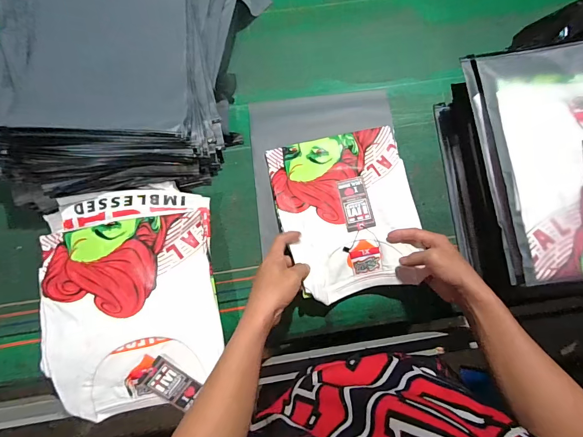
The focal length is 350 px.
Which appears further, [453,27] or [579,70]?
[453,27]

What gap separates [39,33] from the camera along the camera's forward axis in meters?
0.706

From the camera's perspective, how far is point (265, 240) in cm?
60.8

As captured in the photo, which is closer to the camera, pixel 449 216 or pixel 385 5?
pixel 449 216

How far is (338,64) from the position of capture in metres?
0.677

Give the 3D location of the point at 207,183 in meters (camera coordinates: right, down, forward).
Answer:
(-0.144, -0.062, 0.644)

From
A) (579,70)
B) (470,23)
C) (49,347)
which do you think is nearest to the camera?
(579,70)

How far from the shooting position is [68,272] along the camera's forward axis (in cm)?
54.3

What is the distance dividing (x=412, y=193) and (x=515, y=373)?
307mm

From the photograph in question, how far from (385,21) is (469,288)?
0.539 m

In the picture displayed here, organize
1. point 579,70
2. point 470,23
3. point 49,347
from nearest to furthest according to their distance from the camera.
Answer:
1. point 579,70
2. point 49,347
3. point 470,23

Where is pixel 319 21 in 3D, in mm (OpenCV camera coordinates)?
(58, -388, 686)

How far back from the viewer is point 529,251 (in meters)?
0.419

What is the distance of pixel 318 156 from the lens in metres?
0.615

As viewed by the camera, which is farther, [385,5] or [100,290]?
[385,5]

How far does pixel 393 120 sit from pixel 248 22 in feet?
1.109

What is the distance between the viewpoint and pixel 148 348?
52.8 cm

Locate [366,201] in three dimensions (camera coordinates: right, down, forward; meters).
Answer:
(0.128, -0.029, 0.586)

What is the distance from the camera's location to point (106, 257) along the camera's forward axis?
1.766 feet

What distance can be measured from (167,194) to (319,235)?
262 mm

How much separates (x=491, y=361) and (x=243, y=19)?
2.296 feet

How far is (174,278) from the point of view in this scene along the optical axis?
1.777ft

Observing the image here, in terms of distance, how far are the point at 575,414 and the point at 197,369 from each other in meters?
0.477
